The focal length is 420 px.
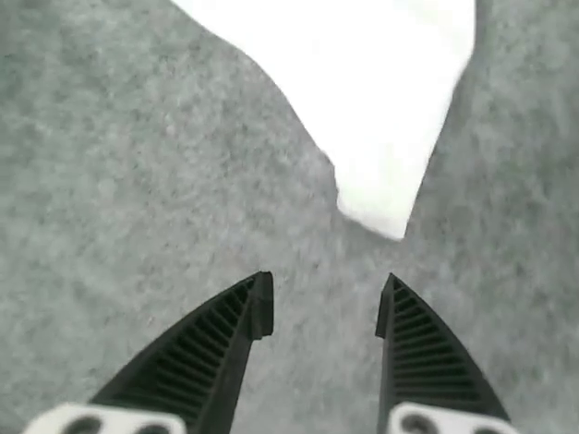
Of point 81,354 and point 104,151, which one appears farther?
point 81,354

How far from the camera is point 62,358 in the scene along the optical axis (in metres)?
0.205

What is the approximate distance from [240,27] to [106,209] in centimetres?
8.7

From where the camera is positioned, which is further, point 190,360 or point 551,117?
point 551,117

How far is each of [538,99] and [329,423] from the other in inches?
6.98

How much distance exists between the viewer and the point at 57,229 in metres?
0.172

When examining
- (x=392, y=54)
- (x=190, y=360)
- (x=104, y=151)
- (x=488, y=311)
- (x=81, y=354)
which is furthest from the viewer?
(x=81, y=354)

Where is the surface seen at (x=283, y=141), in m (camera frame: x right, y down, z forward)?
(-0.002, -0.027, 0.150)

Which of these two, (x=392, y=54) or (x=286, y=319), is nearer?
(x=392, y=54)

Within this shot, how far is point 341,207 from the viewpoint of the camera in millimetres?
160

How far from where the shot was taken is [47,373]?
0.691 feet

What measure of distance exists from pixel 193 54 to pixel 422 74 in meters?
0.076

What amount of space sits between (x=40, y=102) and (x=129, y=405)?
118 mm

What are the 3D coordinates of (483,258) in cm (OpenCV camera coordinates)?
(7.8, 1.7, 16.7)

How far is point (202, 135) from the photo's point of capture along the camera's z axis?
0.151 m

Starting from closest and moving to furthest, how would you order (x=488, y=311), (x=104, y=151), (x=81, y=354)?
(x=104, y=151), (x=488, y=311), (x=81, y=354)

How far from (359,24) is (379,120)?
3.1cm

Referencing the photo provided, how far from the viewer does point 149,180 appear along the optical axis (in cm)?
16.0

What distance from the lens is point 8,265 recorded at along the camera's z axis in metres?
0.181

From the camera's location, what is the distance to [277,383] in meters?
0.205

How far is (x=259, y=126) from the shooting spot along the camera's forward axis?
0.148 metres

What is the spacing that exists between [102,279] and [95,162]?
0.175 feet

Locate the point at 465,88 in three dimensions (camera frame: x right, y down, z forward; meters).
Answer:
(0.059, -0.043, 0.139)
